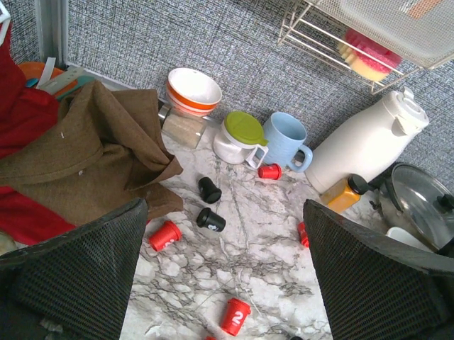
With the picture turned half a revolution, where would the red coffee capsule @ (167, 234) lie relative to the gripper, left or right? Right.
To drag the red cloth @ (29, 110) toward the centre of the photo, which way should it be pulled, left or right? Right.
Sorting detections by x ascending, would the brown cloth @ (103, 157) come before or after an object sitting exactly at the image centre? Before.
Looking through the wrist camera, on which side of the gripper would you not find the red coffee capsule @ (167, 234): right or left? Right.
